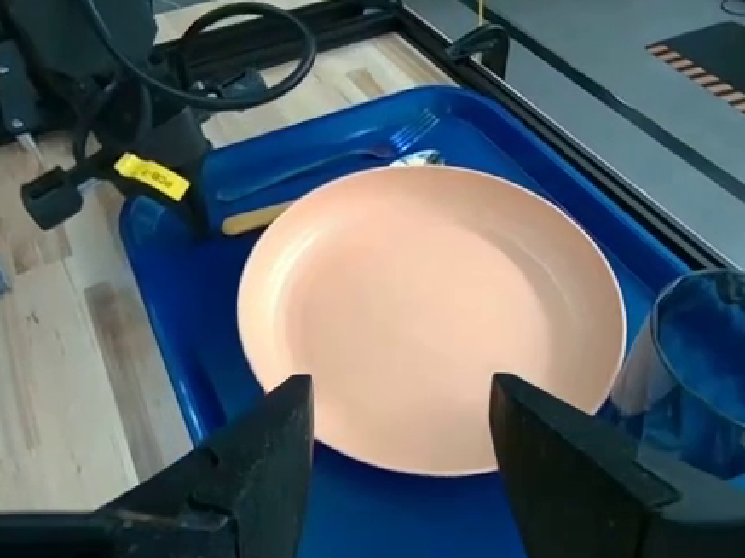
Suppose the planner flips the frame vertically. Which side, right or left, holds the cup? right
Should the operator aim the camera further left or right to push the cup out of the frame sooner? left
